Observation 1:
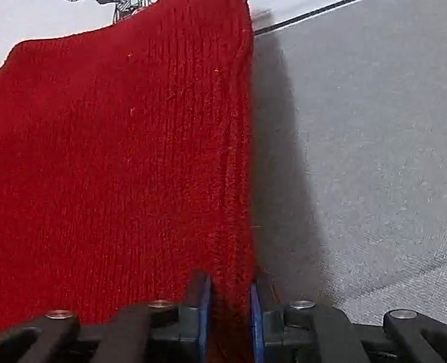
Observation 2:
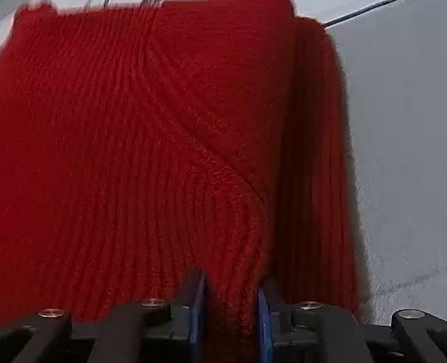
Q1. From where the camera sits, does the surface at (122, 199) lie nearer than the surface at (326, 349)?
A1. nope

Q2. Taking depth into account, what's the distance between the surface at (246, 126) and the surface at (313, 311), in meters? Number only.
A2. 0.096

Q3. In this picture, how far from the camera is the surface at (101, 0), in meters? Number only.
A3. 0.505

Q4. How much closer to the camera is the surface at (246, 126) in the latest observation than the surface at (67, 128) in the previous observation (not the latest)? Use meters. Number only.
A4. 0.082

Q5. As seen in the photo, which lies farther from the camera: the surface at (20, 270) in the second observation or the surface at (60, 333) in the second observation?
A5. surface at (20, 270) in the second observation

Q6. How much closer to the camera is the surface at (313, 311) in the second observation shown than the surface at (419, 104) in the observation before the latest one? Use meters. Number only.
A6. 0.158

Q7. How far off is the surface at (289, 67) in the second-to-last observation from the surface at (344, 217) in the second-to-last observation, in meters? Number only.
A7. 0.117

